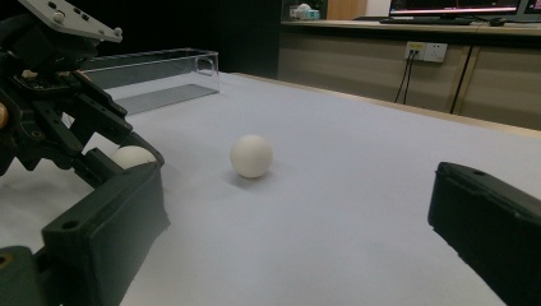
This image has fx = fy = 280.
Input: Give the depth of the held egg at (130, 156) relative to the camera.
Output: 20.9 centimetres
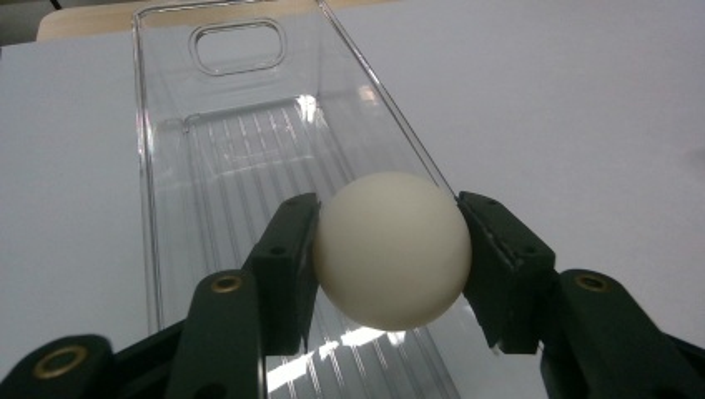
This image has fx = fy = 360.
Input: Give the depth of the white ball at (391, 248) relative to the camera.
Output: 6.9 centimetres
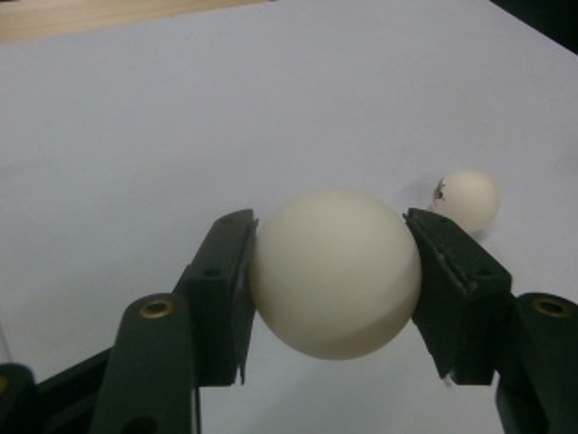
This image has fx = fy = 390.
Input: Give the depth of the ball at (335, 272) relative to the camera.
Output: 6.8 centimetres
